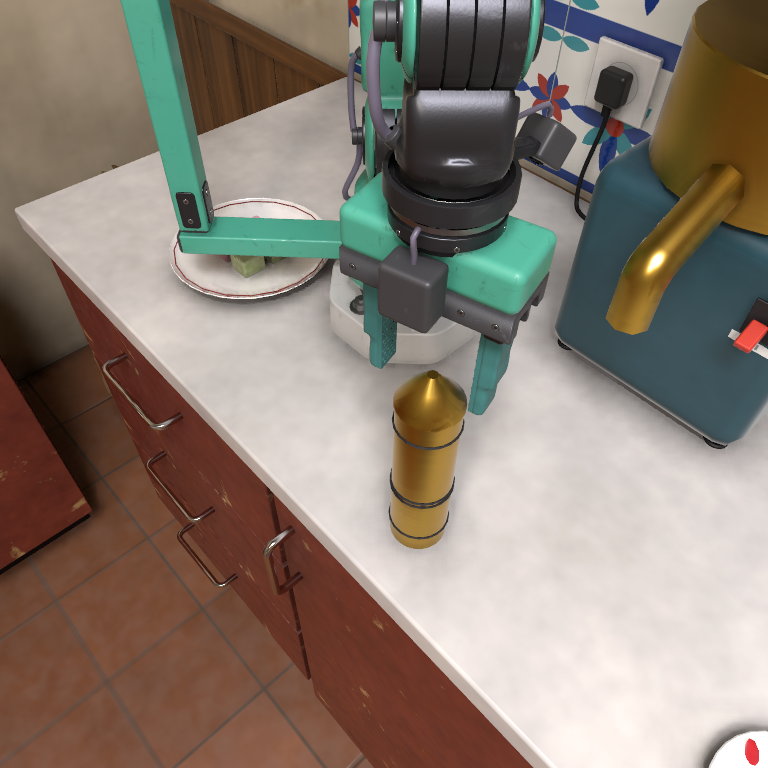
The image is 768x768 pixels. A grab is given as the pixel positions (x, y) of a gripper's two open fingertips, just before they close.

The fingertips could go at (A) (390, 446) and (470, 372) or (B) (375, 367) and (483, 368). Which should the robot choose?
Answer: A

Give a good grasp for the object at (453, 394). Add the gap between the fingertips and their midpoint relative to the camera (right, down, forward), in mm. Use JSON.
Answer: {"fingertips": [[378, 407], [481, 413]], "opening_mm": 72, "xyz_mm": [32, 18, 471]}

